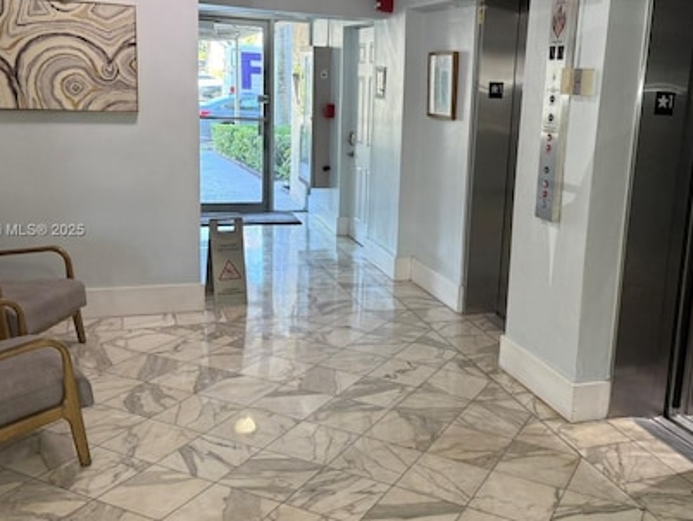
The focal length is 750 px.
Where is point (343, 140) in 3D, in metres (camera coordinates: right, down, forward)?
(-0.02, -1.17, 7.26)

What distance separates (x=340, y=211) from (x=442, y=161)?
2.18 meters

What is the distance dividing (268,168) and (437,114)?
344cm

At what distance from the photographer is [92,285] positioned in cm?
501

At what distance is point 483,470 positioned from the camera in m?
3.22

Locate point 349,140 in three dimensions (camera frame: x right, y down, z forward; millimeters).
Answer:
(32, -1164, 7226)

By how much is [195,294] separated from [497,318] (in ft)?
6.87

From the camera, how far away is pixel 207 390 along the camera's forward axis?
399 centimetres

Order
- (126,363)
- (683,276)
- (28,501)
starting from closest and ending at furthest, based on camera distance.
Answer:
(28,501) < (683,276) < (126,363)

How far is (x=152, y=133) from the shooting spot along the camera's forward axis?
16.0 ft

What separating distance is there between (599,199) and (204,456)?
6.95 ft

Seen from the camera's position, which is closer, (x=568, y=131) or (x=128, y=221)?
(x=568, y=131)

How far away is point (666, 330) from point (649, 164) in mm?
865

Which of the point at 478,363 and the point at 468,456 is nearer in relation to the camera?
the point at 468,456

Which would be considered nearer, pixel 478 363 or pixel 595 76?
pixel 595 76

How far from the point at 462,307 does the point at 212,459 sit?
2462mm

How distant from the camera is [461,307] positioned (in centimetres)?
527

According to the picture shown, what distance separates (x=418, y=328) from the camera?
16.3 ft

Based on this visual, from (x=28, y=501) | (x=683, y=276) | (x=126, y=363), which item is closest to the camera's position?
(x=28, y=501)

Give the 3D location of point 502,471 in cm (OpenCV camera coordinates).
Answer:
(67, 91, 320)

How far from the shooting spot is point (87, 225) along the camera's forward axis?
4899 mm

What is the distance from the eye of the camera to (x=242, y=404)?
3.83 metres

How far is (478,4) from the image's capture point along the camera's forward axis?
482cm
